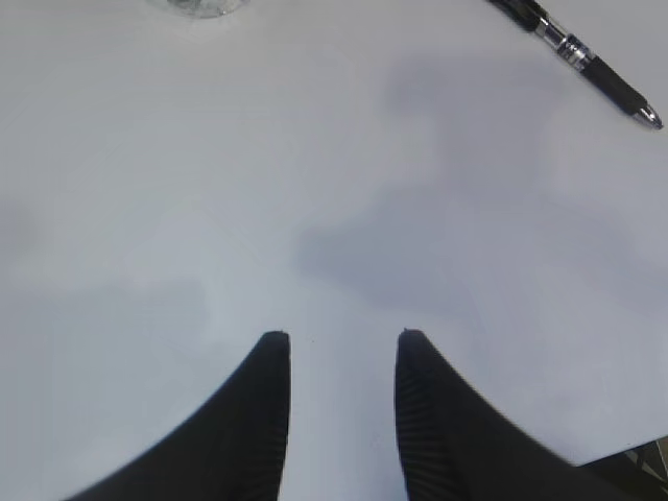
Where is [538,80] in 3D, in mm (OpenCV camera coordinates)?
(115, -87, 294)

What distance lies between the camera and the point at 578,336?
263 mm

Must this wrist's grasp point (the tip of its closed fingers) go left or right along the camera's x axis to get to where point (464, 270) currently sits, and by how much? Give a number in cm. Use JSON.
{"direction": "right", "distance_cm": 6.5}

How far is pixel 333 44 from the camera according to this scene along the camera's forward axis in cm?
29.3

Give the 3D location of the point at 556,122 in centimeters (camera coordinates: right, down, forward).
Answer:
(12.4, -6.2, 28.8)

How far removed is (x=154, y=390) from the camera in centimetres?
24.6

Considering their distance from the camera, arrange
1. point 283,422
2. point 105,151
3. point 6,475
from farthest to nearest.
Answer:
point 105,151, point 6,475, point 283,422

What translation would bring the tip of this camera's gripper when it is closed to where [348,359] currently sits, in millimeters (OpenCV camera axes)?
(4, 31, 133)

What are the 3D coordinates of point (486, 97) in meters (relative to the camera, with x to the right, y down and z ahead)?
(0.085, -0.076, 0.290)

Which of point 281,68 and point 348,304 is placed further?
point 281,68

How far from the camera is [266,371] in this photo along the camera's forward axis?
97 millimetres

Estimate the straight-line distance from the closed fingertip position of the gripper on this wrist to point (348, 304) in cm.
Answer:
13.9

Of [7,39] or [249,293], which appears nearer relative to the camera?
[249,293]

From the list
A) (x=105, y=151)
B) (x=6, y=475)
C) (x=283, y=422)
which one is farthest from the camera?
(x=105, y=151)

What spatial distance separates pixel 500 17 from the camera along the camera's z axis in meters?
0.30

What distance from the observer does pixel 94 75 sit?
0.924 feet

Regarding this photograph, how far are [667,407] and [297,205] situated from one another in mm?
211

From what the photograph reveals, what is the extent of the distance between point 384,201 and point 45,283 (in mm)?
175

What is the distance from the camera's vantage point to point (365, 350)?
0.837ft

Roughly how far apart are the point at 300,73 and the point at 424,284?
0.14m

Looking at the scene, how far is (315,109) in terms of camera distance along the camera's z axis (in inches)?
11.14

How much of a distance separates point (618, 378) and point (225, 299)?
200 mm

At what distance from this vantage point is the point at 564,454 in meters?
0.25

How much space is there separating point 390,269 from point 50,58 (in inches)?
8.55

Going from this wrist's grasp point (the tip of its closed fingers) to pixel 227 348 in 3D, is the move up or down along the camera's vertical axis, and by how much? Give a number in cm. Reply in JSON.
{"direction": "down", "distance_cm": 2.5}

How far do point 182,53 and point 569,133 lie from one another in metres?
0.22
